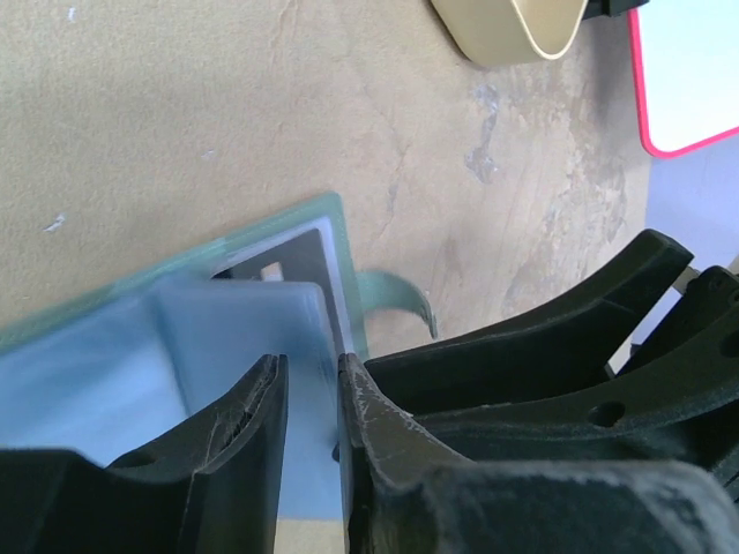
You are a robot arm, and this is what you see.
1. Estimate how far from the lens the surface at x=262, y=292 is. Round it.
6 in, roughly.
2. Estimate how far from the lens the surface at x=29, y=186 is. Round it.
5 in, roughly.
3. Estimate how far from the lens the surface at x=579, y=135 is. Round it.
16 in, roughly.
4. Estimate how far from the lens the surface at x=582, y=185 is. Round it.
17 in, roughly.
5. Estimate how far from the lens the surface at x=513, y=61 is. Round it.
10 in, roughly.
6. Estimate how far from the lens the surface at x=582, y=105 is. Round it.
16 in, roughly.
